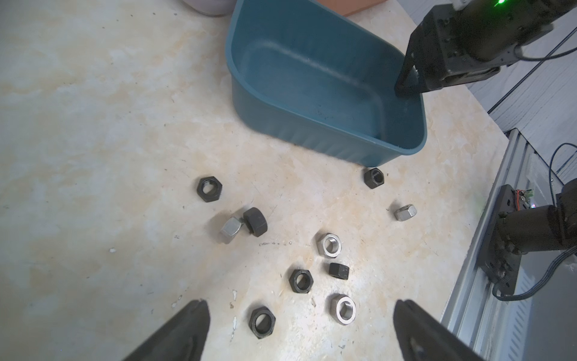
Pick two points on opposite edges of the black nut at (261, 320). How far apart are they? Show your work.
Physical size ≈ 2.4 cm
Edges: (254, 309), (270, 334)
Size in pixels = √((270 − 254)² + (334 − 309)²) = 30 px
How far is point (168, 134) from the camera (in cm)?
20.0
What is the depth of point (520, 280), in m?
0.323
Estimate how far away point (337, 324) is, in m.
0.205
